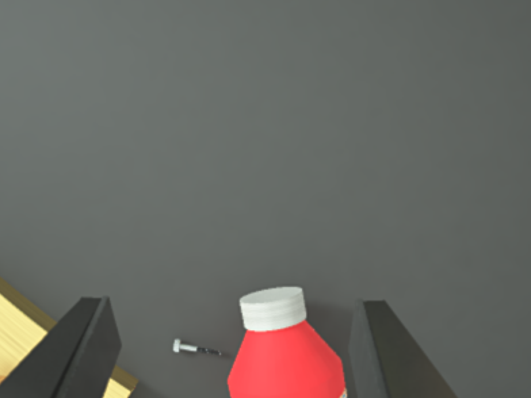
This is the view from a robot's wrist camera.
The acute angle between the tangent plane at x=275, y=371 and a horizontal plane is 32 deg.
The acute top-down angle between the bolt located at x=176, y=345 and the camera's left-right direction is 9 deg.
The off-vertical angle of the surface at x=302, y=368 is 53 deg.
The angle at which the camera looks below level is 89 deg.
